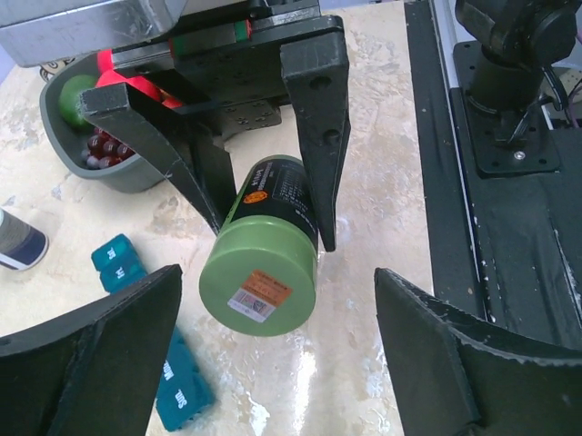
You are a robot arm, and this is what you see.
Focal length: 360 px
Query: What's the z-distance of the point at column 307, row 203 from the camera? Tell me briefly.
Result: 18.2cm.
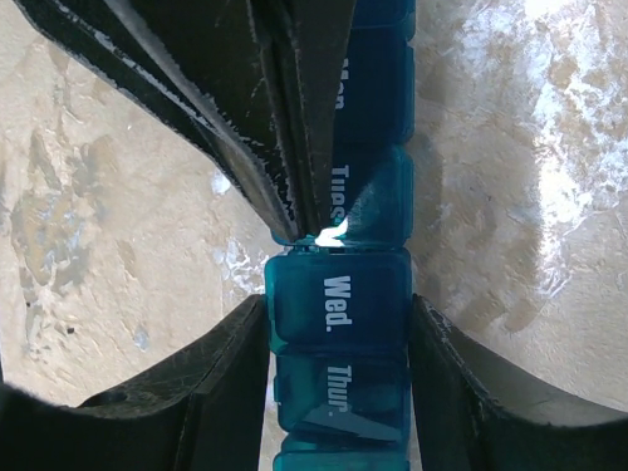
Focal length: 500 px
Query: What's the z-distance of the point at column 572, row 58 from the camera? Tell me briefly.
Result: 13.3cm.
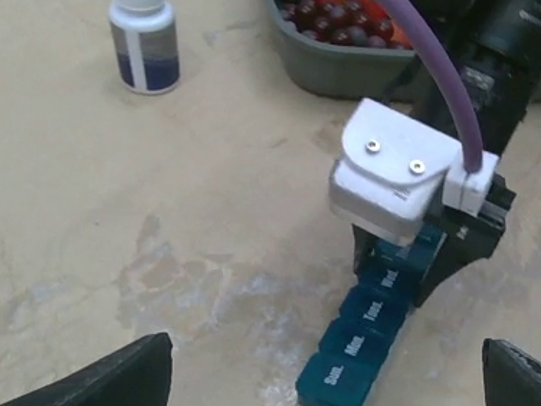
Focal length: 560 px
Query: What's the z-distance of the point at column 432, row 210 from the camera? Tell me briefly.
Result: 21.5cm.
